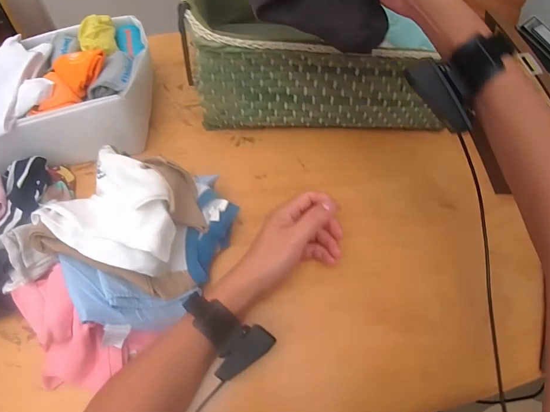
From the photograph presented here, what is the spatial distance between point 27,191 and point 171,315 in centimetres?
24.0

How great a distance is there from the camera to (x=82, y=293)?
32.0 cm

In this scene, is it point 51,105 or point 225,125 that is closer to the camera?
point 51,105

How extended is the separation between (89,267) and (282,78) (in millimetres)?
320

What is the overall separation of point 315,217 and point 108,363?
27.8 cm

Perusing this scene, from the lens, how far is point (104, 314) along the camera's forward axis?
31.6 centimetres

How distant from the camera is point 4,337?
35.3cm

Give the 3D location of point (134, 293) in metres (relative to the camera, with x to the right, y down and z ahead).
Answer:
(-0.143, 0.088, 0.345)

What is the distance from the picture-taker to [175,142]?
1.700 ft

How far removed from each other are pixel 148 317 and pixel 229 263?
0.378ft

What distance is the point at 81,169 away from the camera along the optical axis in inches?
18.58

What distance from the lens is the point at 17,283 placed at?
328 millimetres

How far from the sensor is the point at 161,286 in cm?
36.3

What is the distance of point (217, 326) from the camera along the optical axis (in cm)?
34.3

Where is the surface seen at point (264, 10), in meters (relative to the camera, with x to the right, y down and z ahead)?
(-0.001, -0.184, 0.309)

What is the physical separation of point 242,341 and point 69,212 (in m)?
0.23

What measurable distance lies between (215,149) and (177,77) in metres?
0.17

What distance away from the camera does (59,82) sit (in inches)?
15.43

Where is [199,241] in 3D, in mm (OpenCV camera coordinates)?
(-84, 40, 398)
